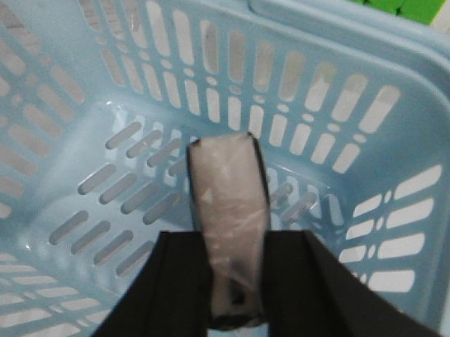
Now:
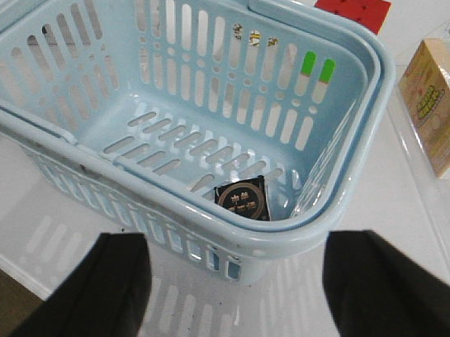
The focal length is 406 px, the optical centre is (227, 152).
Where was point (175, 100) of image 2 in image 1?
[163, 106]
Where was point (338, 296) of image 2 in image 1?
on the gripper
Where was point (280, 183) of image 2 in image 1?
[313, 218]
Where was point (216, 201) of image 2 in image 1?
hidden
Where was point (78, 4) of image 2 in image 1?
out of view
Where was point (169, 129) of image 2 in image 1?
[160, 147]
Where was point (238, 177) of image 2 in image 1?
hidden
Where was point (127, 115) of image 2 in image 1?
[103, 131]
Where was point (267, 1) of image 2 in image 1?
[282, 1]
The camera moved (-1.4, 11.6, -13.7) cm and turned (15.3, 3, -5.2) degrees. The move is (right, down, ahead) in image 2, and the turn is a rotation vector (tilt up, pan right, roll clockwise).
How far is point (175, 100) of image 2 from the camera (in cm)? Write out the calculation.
In image 1: (163, 106)
Lens distortion: small
With the camera's turn undone = (163, 106) rotated by (-15.3, -3, 5.2) degrees = (140, 208)
Disparity in y = 208 - 100 = 108 px
Pixels from centre = 208 - 152 = 56 px
Depth = (focal length * move down - pixels from centre * move ahead) / disparity = (406 * 11.6 - 56 * (-13.7)) / 108 = (4709.6 - (-767.2)) / 108 = 5476.8 / 108 = 50.7 cm
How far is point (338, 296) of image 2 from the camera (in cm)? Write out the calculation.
In image 1: it moves with the camera, so can't triangulate
Estimated depth: about 10.2 cm
